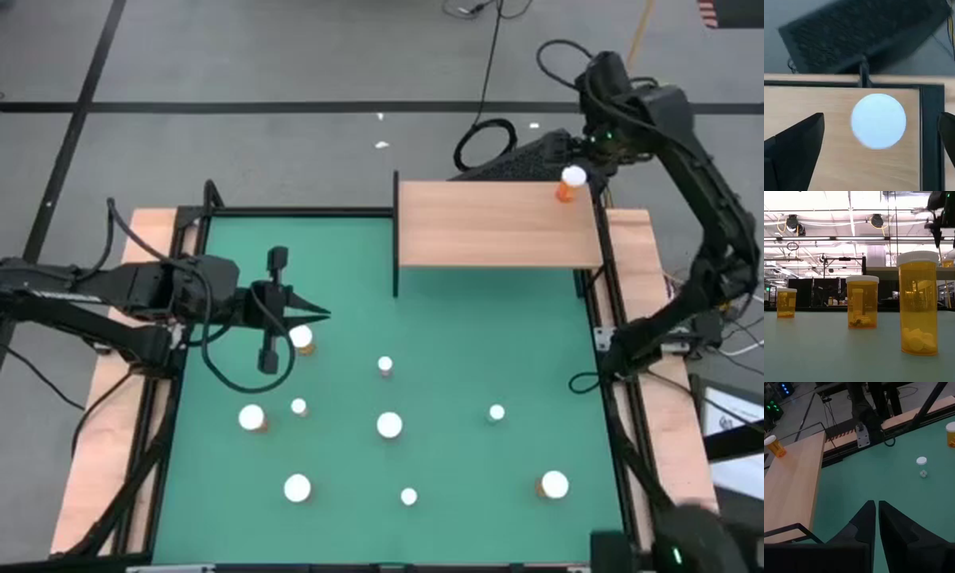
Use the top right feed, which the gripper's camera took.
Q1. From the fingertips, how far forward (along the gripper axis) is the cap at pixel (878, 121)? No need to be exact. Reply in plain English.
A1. Along the gripper's pointing direction, the cap at pixel (878, 121) lies ahead of the fingertips by 3 cm.

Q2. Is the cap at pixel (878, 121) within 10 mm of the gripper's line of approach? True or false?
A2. false

